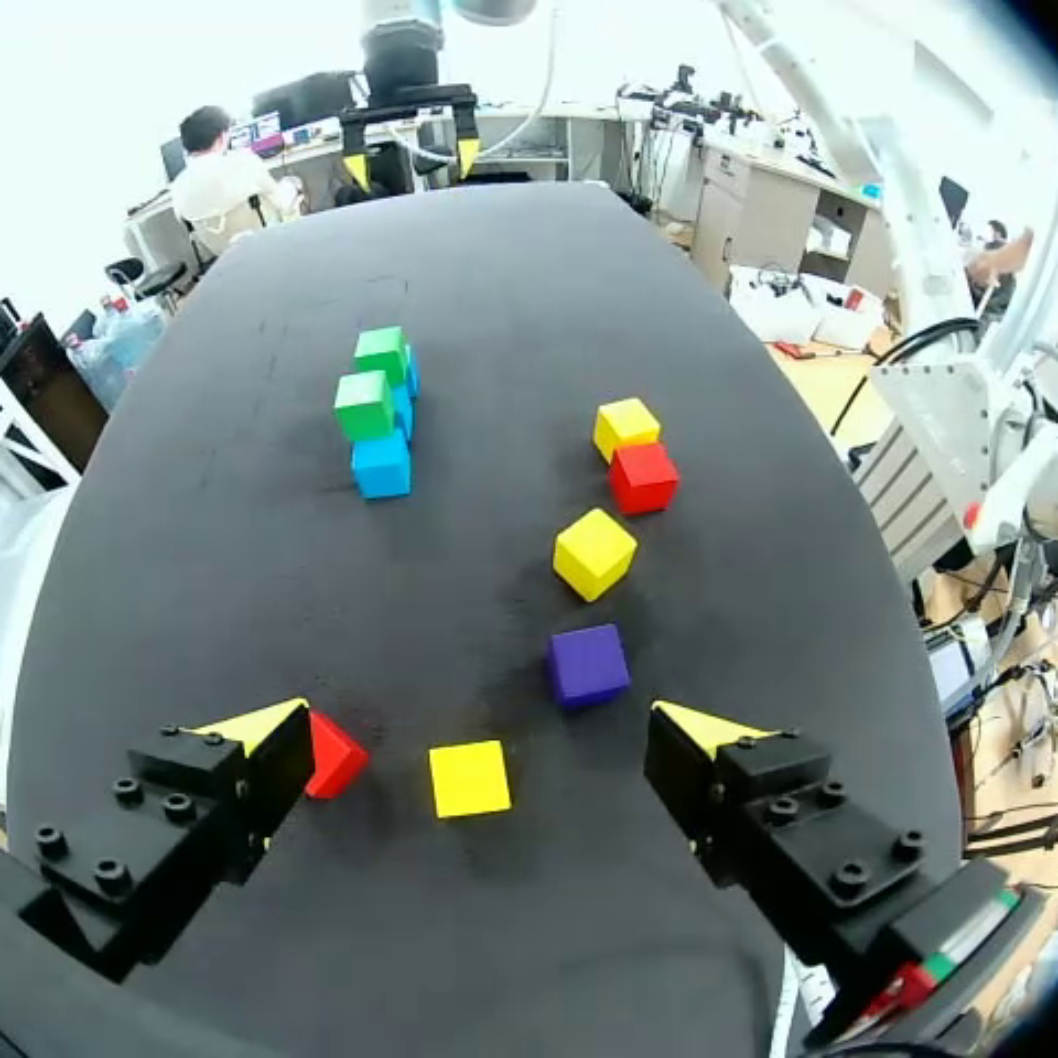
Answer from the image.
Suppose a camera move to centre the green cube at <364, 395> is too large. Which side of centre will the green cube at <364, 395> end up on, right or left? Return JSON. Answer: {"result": "right"}
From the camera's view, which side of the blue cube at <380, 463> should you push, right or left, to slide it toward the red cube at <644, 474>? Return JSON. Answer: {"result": "left"}
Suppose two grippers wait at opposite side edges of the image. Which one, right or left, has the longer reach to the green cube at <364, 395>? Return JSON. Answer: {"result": "right"}
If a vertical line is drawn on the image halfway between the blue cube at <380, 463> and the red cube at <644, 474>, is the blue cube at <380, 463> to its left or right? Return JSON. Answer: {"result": "left"}
